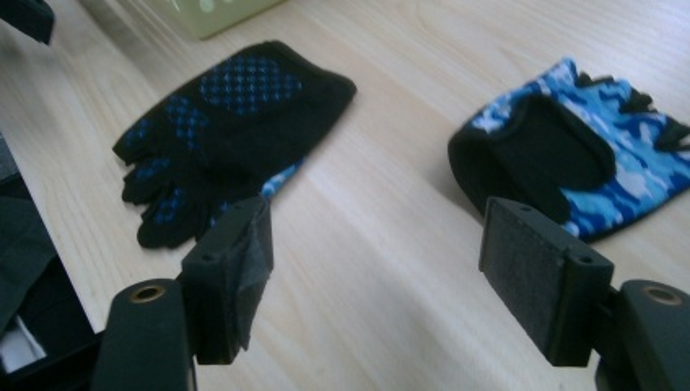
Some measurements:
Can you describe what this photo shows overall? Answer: Two gloves lie apart on a light tabletop, one mostly black and the other showing blue and white on its back. Part of a pale green container is visible at the top edge. The dark jaws of a gripper reach in from the bottom.
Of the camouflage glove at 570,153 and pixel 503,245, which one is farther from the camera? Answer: camouflage glove at 570,153
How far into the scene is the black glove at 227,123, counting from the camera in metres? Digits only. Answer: 0.178
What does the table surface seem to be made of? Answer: Wood or wood-look laminate
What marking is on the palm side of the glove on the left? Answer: Patches of small blue shapes
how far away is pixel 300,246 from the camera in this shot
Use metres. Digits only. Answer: 0.159
